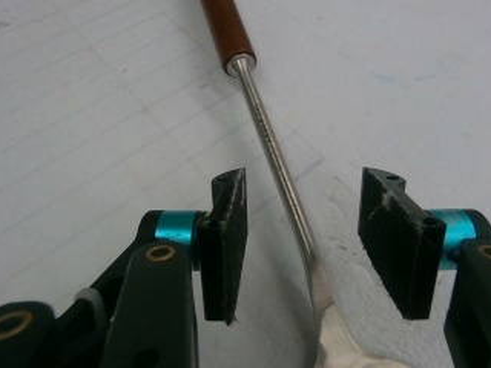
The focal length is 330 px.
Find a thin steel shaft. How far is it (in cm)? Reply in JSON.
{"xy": [316, 275], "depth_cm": 12.7}
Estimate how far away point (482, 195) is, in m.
0.15
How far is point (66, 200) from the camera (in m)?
0.14
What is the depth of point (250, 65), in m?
0.16
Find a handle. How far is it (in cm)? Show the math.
Pixel: (227, 32)
Endpoints: (213, 40), (245, 29)
Span in the image = √((245 − 213)² + (40 − 29)²) = 34 px
Physical span ≈ 1.6 cm
Depth = focal length × physical span / span in the image = 330 × 1.6 / 34 = 15.5 cm
